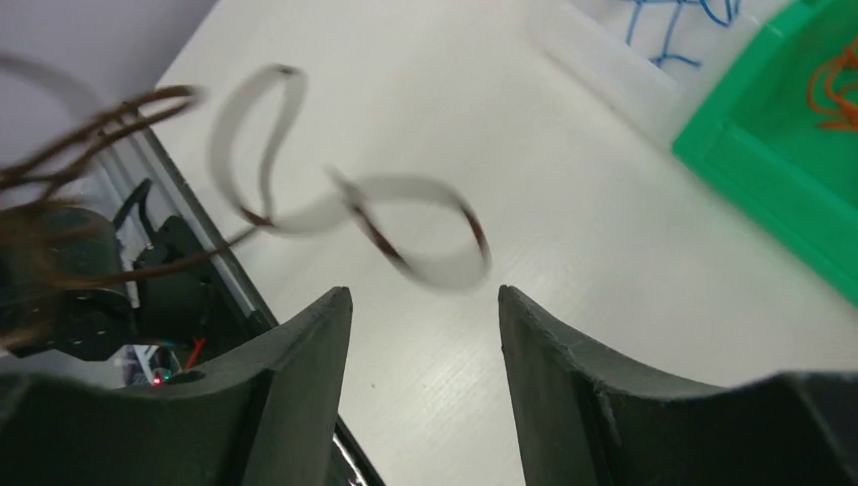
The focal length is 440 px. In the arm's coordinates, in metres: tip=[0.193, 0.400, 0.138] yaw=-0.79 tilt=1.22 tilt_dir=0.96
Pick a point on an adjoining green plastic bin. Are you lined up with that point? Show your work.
Adjoining green plastic bin: pixel (778, 164)
Spot straight below the gripper: (515, 329)
Gap right in the picture: about 0.129 m
Gap up in the picture: about 0.061 m
Picture right, in the arm's axes = (cos(yaw), sin(yaw)) = (cos(-0.79), sin(-0.79)) = (0.704, -0.710)
Picture up, in the arm's axes = (-sin(yaw), cos(yaw)) = (0.710, 0.704)
Move = gap right * picture right + gap up * picture up = 0.129 * (0.704, -0.710) + 0.061 * (0.710, 0.704) = (0.134, -0.049) m
Target = tip + move = (0.193, 0.400) + (0.134, -0.049) = (0.327, 0.351) m
Length of the move = sqrt(0.134^2 + (-0.049)^2) = 0.143 m
Lined up (within 0.02 m)? 0.143 >= 0.02, so no
